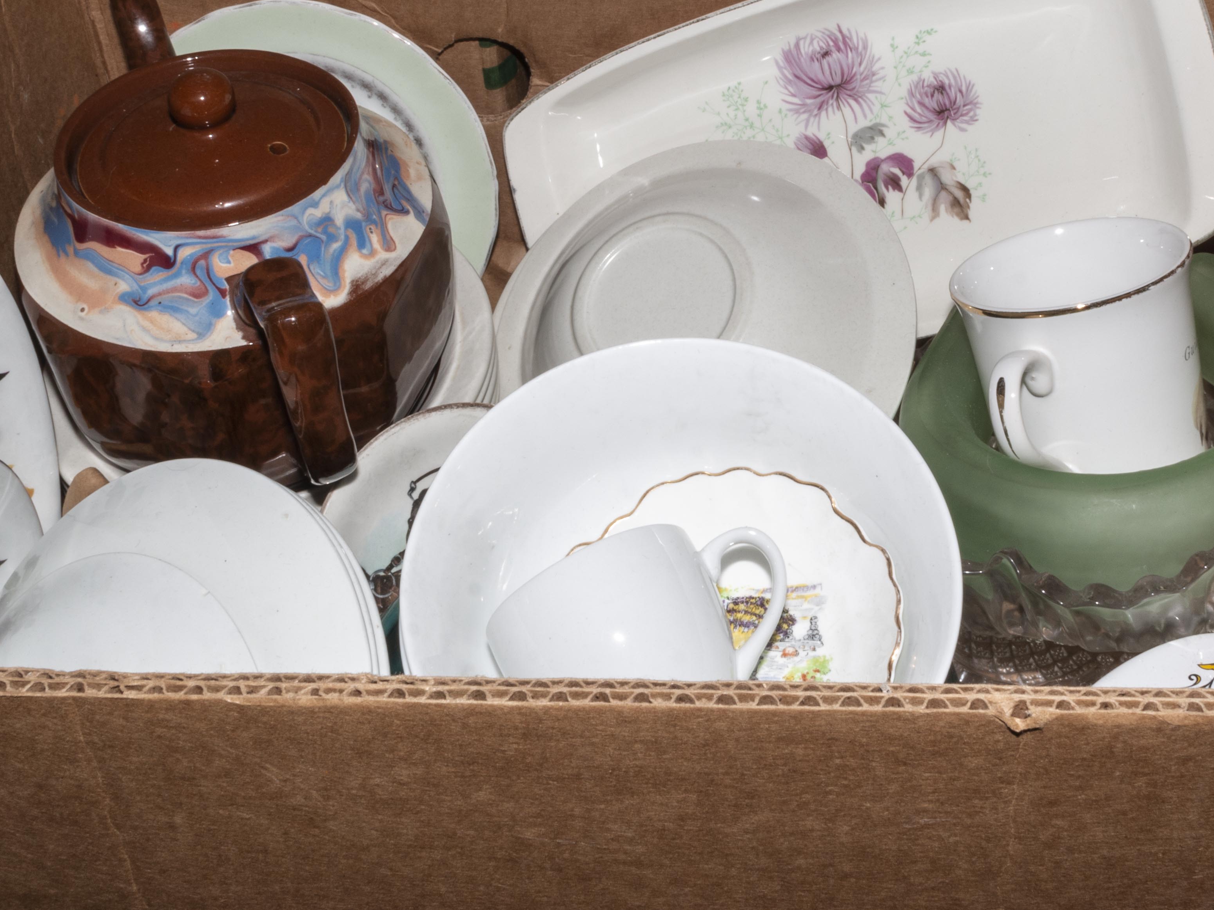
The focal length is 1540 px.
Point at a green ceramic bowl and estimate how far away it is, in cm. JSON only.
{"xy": [1160, 499], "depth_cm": 48.9}
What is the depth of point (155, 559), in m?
0.468
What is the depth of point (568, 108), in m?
0.712
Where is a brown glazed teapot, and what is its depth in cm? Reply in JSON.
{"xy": [234, 259], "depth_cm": 50.8}
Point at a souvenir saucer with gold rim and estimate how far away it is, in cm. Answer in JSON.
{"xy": [816, 570], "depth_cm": 53.6}
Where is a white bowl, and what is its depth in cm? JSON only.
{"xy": [646, 446], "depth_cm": 55.1}
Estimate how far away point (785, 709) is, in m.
0.364
